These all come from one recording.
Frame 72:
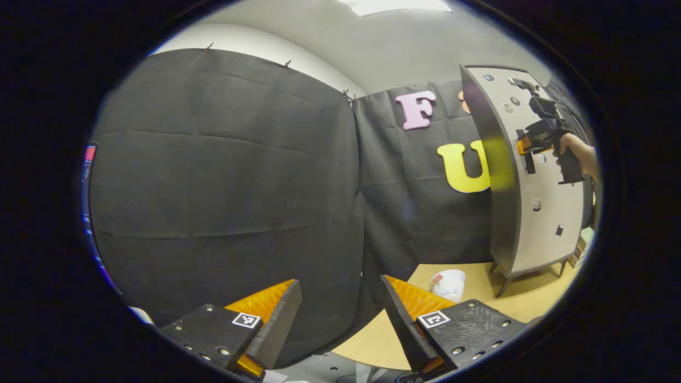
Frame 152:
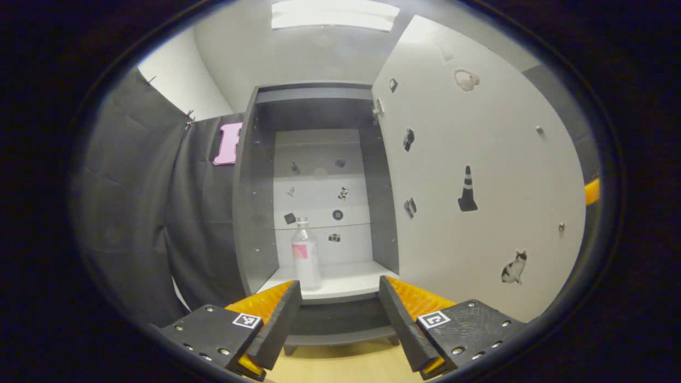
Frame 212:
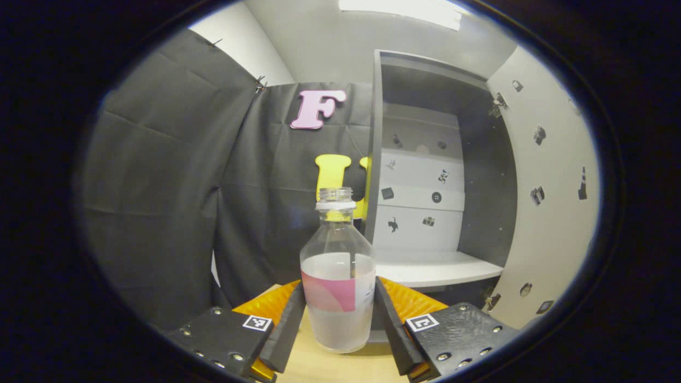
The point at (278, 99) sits 105 centimeters from the camera.
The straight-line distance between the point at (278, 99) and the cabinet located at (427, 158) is 109 centimeters.
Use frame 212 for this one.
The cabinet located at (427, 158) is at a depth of 61 centimeters.
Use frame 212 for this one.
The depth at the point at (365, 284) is 10 centimeters.
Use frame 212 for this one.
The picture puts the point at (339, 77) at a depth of 238 centimeters.
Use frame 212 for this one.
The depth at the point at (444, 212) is 57 centimeters.
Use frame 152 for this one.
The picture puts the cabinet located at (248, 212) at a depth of 40 centimeters.
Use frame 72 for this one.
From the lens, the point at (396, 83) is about 256 centimeters away.
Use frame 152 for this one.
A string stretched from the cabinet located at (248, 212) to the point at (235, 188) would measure 8 centimeters.
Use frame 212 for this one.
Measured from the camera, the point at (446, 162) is 60 centimeters away.
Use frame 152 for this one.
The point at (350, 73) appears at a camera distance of 200 centimeters.
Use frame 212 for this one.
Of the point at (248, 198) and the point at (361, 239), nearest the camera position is the point at (361, 239).
